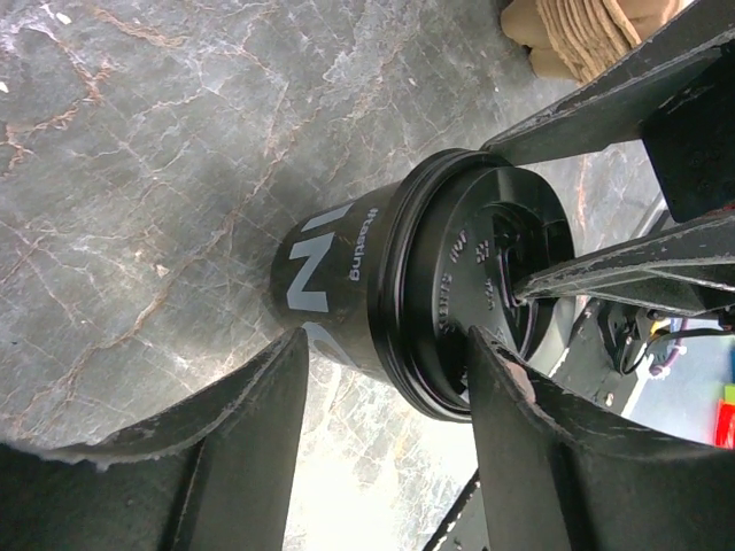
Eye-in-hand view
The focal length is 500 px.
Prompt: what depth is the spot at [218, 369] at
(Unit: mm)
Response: 205 mm

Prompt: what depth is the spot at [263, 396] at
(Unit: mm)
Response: 94 mm

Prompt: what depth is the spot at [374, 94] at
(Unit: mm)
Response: 257 mm

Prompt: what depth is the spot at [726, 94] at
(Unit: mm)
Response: 160 mm

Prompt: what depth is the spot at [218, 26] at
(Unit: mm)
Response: 204 mm

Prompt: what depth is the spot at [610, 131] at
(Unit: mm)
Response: 175 mm

